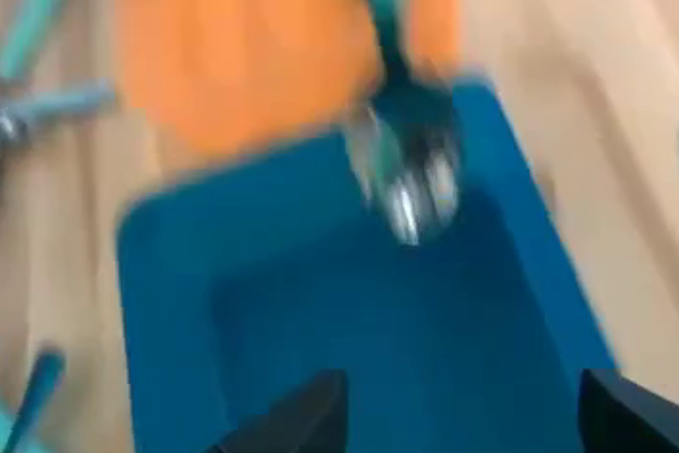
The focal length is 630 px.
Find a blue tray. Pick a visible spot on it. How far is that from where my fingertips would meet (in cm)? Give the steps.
Where the fingertips would meet: pixel (480, 405), depth ≈ 10.9 cm
Blue tray: pixel (382, 432), depth ≈ 29.2 cm
Ahead = object depth − fingertip depth = 29.2 − 10.9 = 18.3 cm
Right of the fingertips ≈ -2.8 cm
Down from the fingertips ≈ 4.4 cm
Distance = √(ahead² + right² + down²) = √(18.3² + (-2.8)² + 4.4²) = 19.0 cm
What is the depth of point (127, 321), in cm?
26.5
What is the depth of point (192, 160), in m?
0.382
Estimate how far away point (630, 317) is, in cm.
28.9
